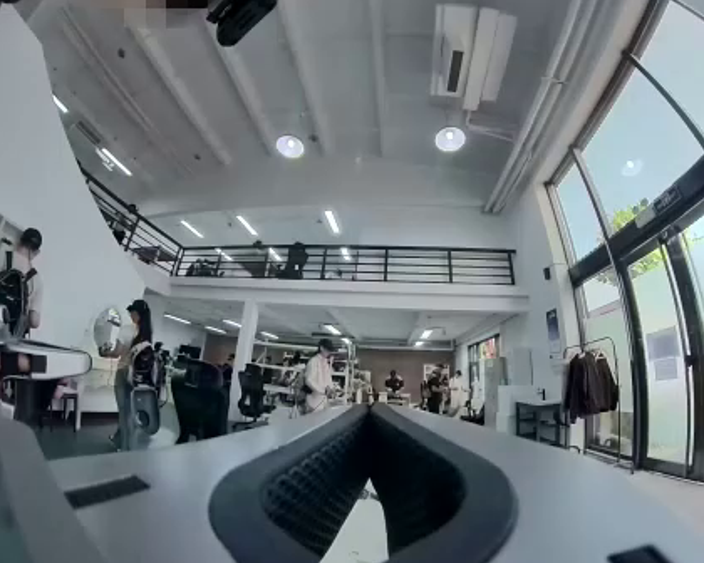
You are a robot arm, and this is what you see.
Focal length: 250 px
> Does pixel column 463, row 242 lie beyond 10 m of the camera? Yes or no?
No
> Does pixel column 334, row 62 lie beyond 9 m of the camera? Yes or no?
No
> Does pixel column 252, row 154 lie beyond 10 m of the camera? Yes or no?
No
> Does pixel column 367, row 208 lie beyond 3.2 m of the camera? Yes or no?
Yes
> Does pixel column 532, row 218 lie beyond 7 m of the camera? Yes or no?
No
> Does pixel column 324, row 161 lie beyond 10 m of the camera? Yes or no?
No
